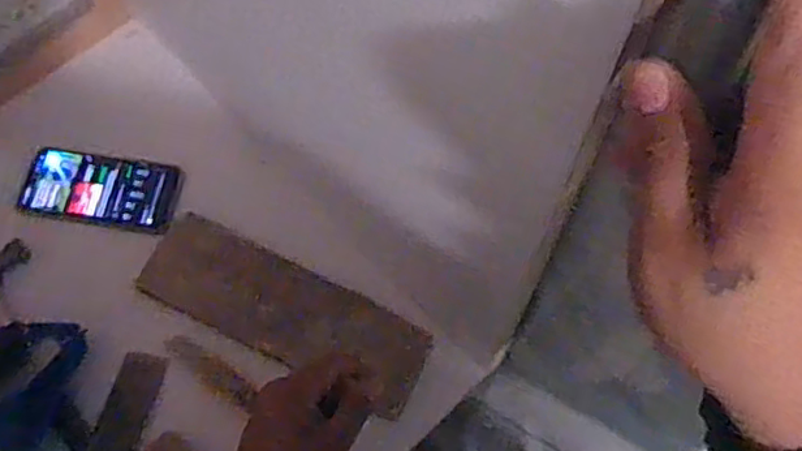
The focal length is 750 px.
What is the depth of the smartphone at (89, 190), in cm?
81.8
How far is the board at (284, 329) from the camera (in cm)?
76.4
